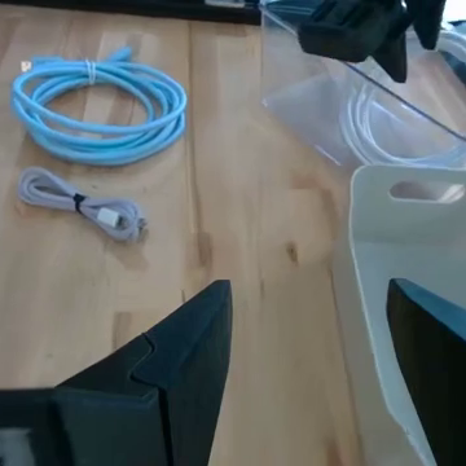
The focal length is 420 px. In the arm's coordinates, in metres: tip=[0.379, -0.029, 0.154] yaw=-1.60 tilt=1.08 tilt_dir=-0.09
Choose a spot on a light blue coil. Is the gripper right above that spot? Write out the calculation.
Light blue coil: at (119, 144)
Where the gripper would land: (265, 461)
Gap right in the picture ≈ -0.130 m
Gap up in the picture ≈ 0.228 m
Picture right, in the arm's axes = (cos(yaw), sin(yaw)) = (cos(-1.60), sin(-1.60)) = (-0.029, -1.000)
Picture up, in the arm's axes = (-sin(yaw), cos(yaw)) = (1.000, -0.029)
Move = gap right × picture right + gap up × picture up = -0.130 × (-0.029, -1.000) + 0.228 × (1.000, -0.029) = (0.232, 0.123) m
Target = tip + move = (0.379, -0.029) + (0.232, 0.123) = (0.611, 0.094) m
Length of the move = √(0.232² + 0.123²) = 0.263 m
Lined up (within 0.02 m)? 0.263 ≥ 0.02, so no
